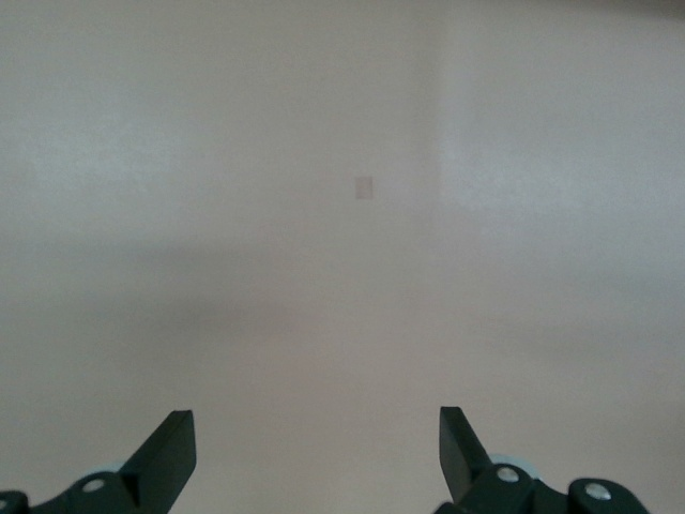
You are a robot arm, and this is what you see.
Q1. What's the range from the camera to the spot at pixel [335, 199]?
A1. 22.1 inches

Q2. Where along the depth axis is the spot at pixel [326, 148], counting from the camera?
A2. 21.7 inches

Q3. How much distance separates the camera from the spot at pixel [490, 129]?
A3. 21.6 inches

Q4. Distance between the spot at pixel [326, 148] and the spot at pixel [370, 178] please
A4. 2.8 inches

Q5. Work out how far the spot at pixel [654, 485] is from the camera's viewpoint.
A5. 23.9 inches

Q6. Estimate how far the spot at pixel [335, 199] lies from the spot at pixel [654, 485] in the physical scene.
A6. 24.7 inches

